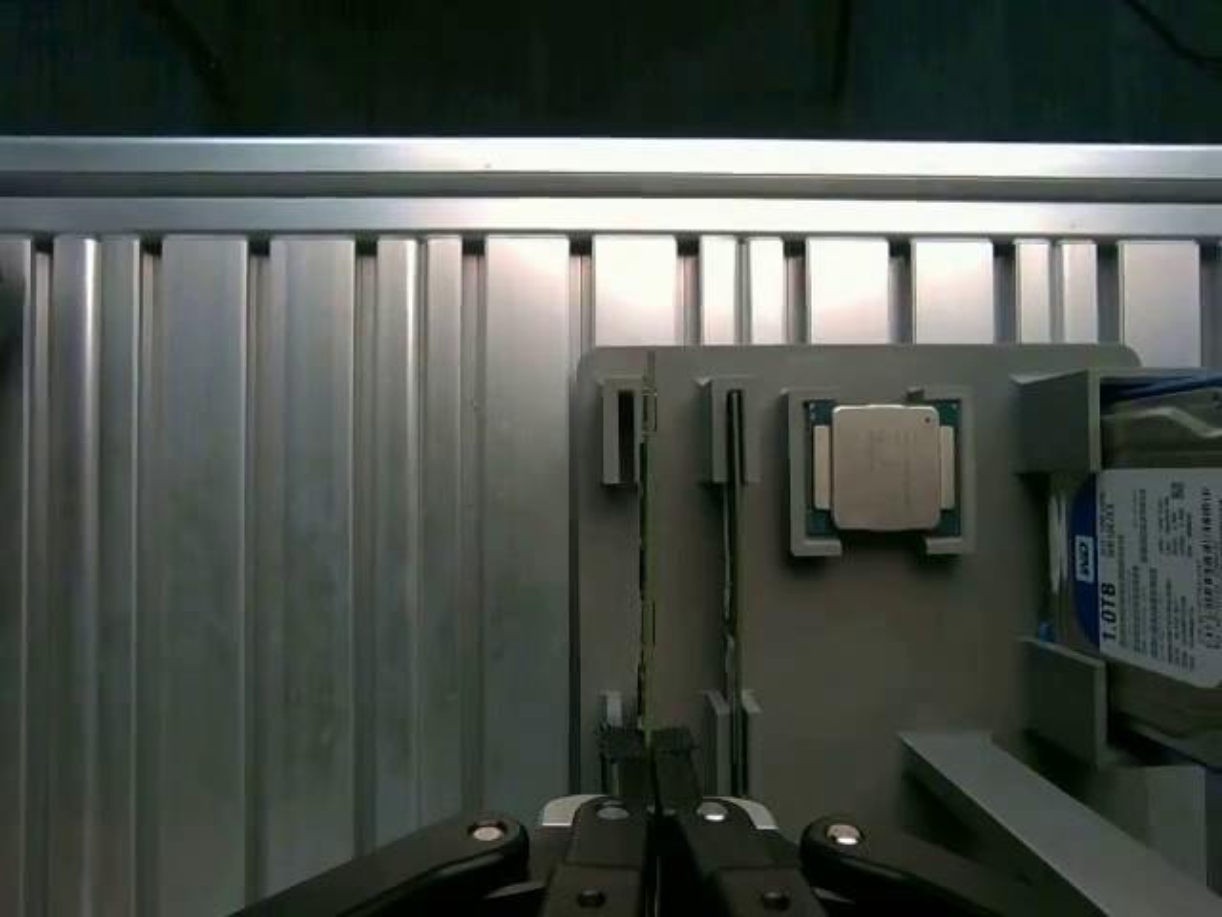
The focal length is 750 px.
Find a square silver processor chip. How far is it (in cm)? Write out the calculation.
Pixel: (883, 469)
Endpoints: (886, 405), (886, 530)
Span in pixels = 530 - 405 = 125 px
Actual span ≈ 4.2 cm
Distance = focal length · actual span / span in pixels = 750 · 4.2 / 125 = 25.2 cm
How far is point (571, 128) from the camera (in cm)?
112.3
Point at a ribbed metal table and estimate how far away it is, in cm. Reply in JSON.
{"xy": [289, 537], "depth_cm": 27.4}
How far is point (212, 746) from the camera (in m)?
0.272
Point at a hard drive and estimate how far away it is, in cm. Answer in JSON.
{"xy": [1156, 575], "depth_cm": 21.4}
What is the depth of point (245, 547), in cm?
27.3
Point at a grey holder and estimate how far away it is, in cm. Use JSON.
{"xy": [841, 652], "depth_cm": 26.8}
